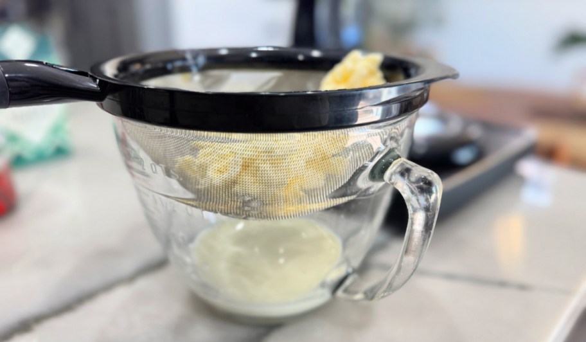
1. What would the yellow butter chunk seen at x=355, y=72 measure tip to tip (cm)?
The real-world length of the yellow butter chunk seen at x=355, y=72 comes to approximately 5.1 cm.
2. Tell which of the glass bowl handle seen at x=417, y=227 and the fine mesh screen seen at x=266, y=166 is physically bigger.
Going by longest dimension, the larger of the fine mesh screen seen at x=266, y=166 and the glass bowl handle seen at x=417, y=227 is the fine mesh screen.
3. How far apart are the glass bowl handle seen at x=417, y=227 and the fine mesh screen seen at x=266, y=166 in real space, point to point (cm)?
Measured in 3D, the distance from the glass bowl handle seen at x=417, y=227 to the fine mesh screen seen at x=266, y=166 is 10.3 cm.
